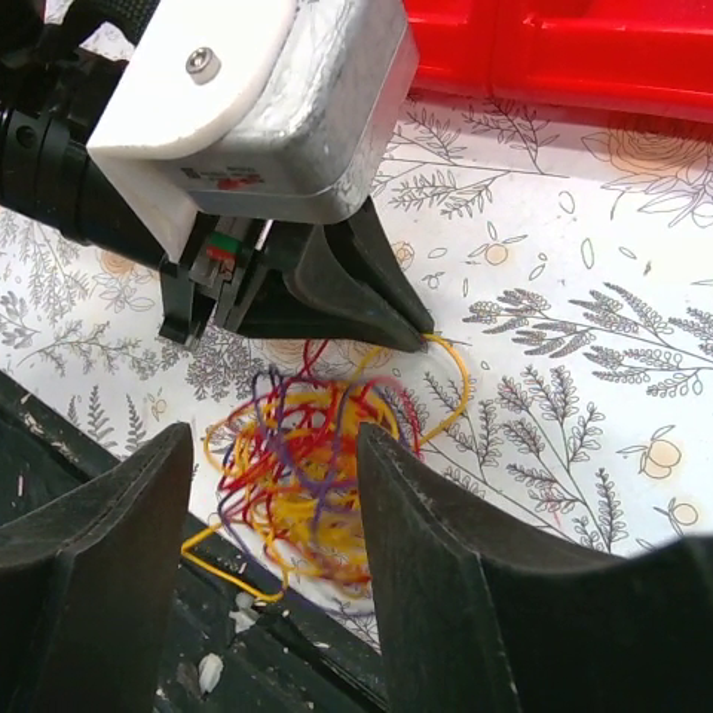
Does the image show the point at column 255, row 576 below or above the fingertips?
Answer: below
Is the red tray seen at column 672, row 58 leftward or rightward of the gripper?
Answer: right
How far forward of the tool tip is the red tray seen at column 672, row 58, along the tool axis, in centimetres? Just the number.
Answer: 11.9
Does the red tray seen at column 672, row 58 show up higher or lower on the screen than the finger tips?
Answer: higher
